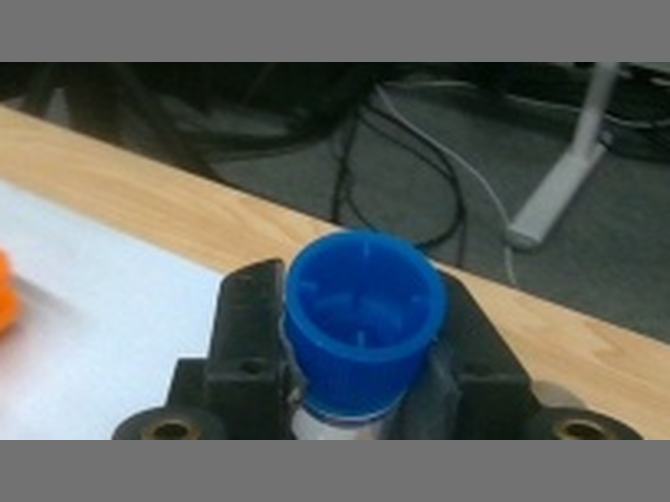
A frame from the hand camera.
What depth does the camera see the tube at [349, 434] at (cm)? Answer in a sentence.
The camera is separated from the tube at [349, 434] by 9.2 centimeters.
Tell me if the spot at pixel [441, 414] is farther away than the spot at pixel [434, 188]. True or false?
False.
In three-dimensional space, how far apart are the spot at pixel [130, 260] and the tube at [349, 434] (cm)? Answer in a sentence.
The spot at pixel [130, 260] and the tube at [349, 434] sit about 33.6 centimeters from each other.
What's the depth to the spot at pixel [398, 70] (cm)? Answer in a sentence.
The estimated depth of the spot at pixel [398, 70] from the camera is 204.1 centimeters.
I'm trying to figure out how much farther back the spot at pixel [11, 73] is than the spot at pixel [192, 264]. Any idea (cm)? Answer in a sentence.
The extra depth of the spot at pixel [11, 73] over the spot at pixel [192, 264] is 104.9 centimeters.
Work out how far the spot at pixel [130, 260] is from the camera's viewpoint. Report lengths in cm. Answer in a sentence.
The spot at pixel [130, 260] lies at roughly 40.5 centimeters from the camera.
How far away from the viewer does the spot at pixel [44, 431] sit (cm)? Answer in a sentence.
Along the camera's viewing axis, the spot at pixel [44, 431] is 30.9 centimeters out.
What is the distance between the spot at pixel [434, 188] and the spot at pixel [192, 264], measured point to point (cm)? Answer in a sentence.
The segment joining the spot at pixel [434, 188] and the spot at pixel [192, 264] has a length of 124.9 centimeters.
